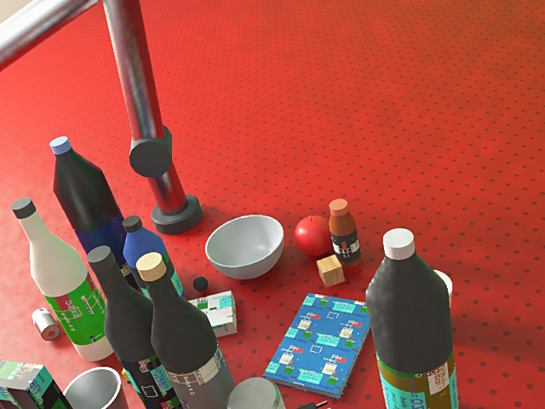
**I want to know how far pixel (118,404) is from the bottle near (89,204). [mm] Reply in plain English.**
Approximately 345mm.

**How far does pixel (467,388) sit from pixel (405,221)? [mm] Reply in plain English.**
379mm

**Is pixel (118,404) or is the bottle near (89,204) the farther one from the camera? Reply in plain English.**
It would be the bottle near (89,204).

